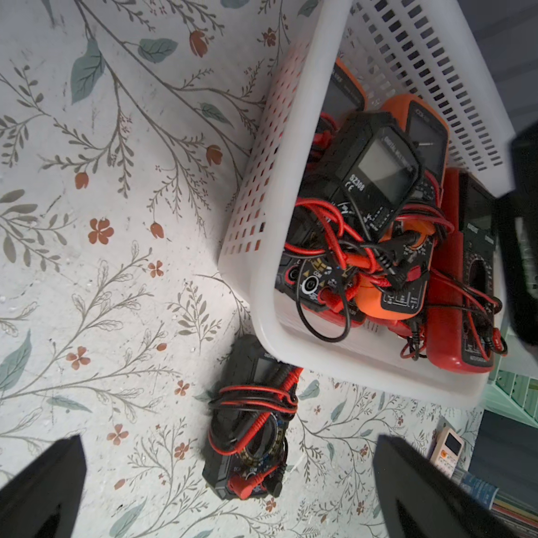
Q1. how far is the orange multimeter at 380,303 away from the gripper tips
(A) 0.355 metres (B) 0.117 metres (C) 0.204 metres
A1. C

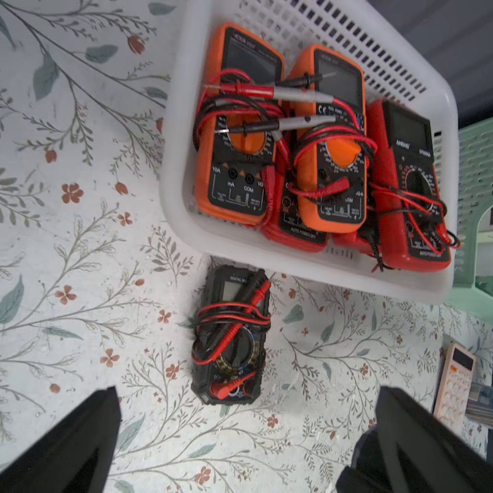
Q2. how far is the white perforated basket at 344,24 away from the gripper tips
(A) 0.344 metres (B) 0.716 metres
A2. A

